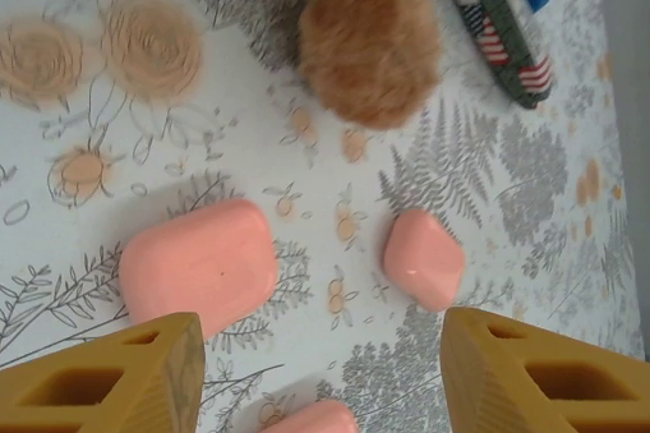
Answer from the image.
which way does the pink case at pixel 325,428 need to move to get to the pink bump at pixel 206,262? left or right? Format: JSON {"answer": "left"}
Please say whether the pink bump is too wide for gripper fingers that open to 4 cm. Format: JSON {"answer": true}
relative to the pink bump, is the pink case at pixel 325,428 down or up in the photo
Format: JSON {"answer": "down"}
